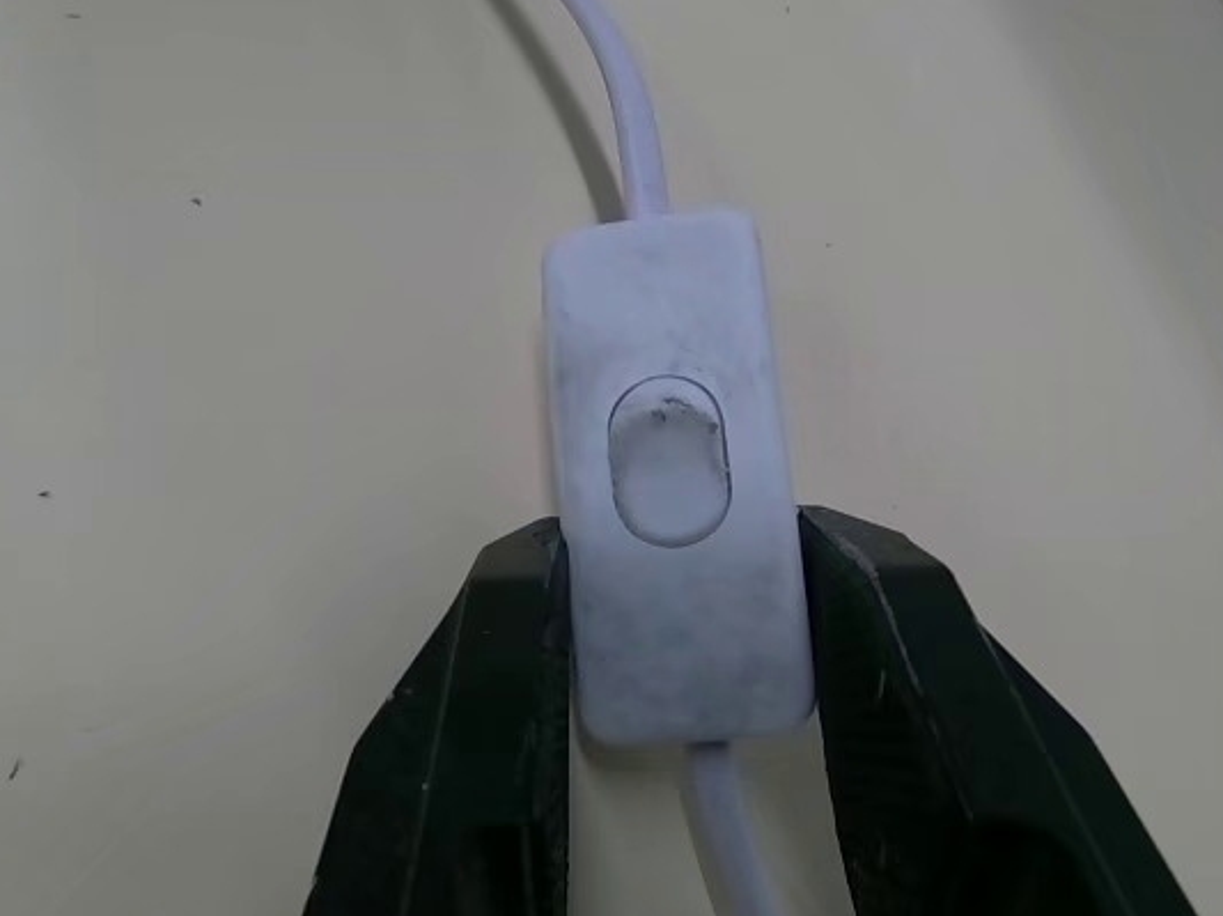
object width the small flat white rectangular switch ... 2.2 centimetres
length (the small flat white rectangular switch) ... 5.2 centimetres
